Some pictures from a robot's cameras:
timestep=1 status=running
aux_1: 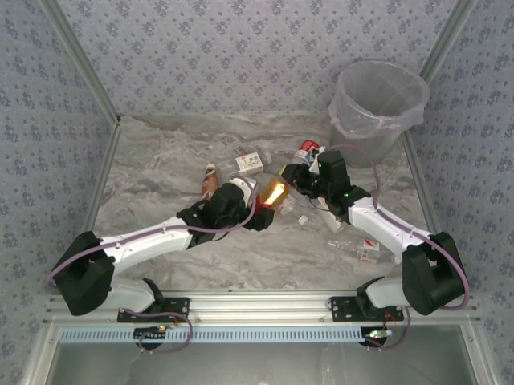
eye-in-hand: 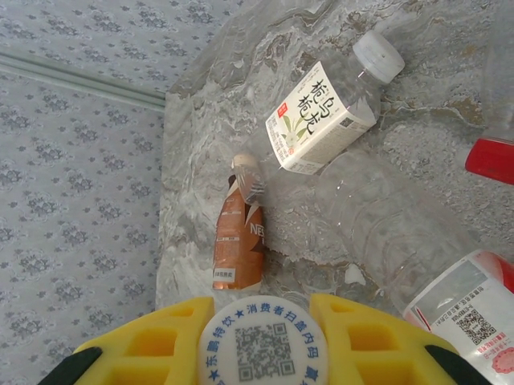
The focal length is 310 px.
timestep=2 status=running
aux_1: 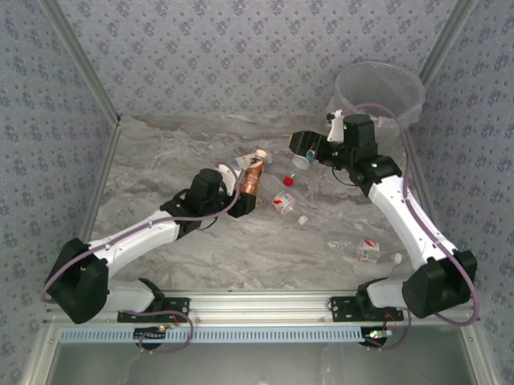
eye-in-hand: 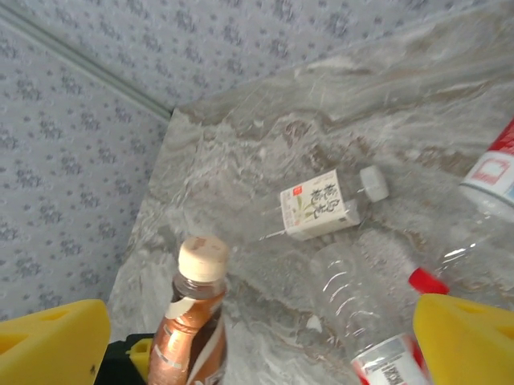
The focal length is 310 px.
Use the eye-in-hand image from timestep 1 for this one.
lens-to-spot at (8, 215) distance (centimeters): 60
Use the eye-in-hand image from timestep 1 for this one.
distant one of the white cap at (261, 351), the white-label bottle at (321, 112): white-label bottle
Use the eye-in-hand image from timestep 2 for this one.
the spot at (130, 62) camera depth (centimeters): 71
